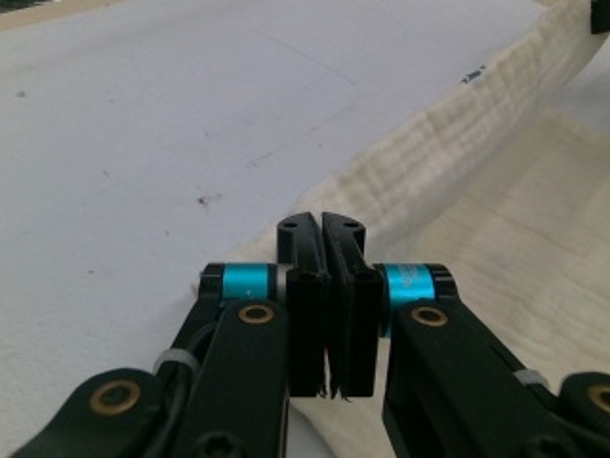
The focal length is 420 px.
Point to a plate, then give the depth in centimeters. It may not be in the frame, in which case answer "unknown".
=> unknown
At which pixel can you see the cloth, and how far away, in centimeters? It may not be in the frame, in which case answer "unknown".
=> (447, 161), 20 cm
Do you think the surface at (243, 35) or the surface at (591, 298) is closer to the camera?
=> surface at (591, 298)
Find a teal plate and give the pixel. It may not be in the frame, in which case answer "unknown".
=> unknown
